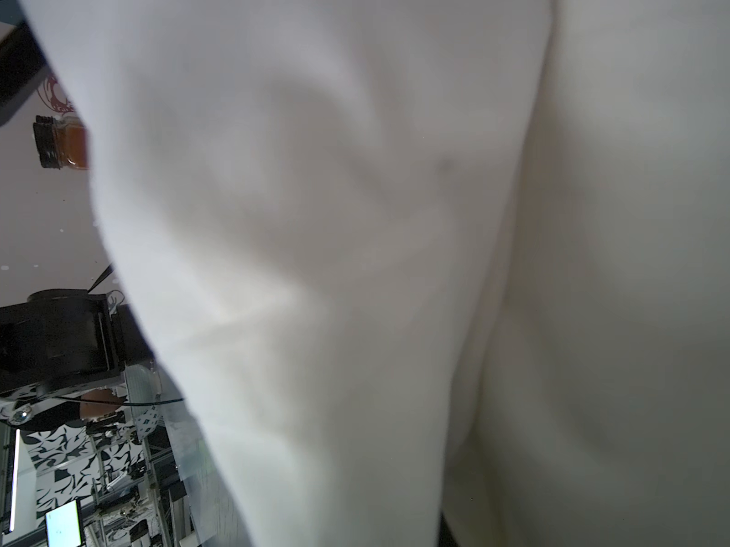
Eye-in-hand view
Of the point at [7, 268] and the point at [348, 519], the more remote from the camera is the point at [7, 268].
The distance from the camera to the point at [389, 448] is 68mm.
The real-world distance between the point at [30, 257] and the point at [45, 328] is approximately 354mm.
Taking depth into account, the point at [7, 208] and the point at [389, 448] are 666mm apart.
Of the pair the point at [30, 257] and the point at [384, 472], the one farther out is the point at [30, 257].
